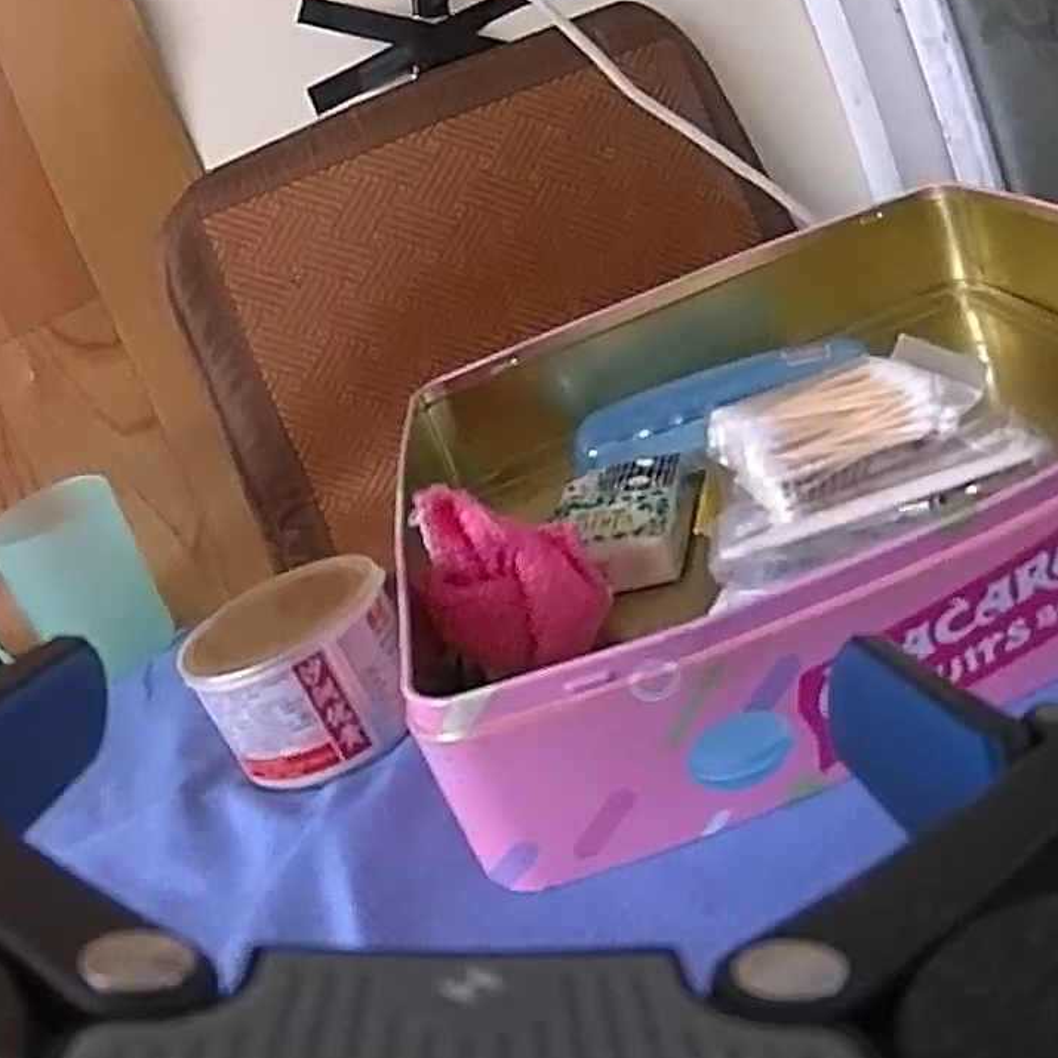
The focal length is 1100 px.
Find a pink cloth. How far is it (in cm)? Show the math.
Pixel: (506, 566)
Edge pixels: (427, 567), (601, 629)
Size in the image = sqrt((601 - 427)**2 + (629 - 567)**2) = 185 px
Actual size ~ 6.3 cm
Distance = focal length * actual size / size in the image = 1100 * 6.3 / 185 = 37.5 cm
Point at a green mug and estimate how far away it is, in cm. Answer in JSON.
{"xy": [68, 581], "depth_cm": 55.1}
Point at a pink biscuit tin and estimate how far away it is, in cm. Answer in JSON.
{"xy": [1008, 618], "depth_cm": 25.8}
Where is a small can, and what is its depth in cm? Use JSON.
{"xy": [298, 686], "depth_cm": 36.5}
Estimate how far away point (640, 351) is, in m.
0.555
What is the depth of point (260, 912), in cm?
30.2
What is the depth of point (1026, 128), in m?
0.620
